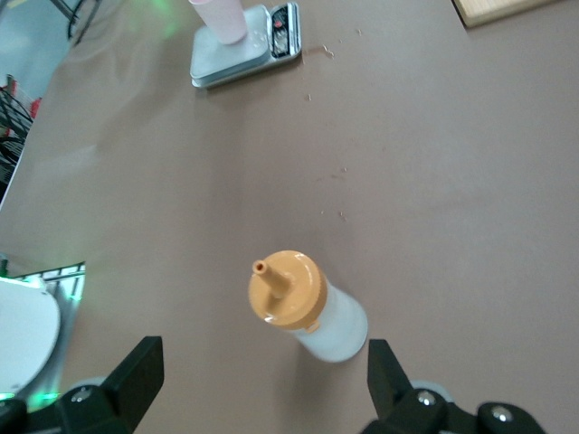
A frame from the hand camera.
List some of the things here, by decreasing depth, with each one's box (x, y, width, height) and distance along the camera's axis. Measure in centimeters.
- digital kitchen scale: [190, 3, 111, 86]; 59.2 cm
- pink plastic cup: [189, 0, 59, 44]; 55.4 cm

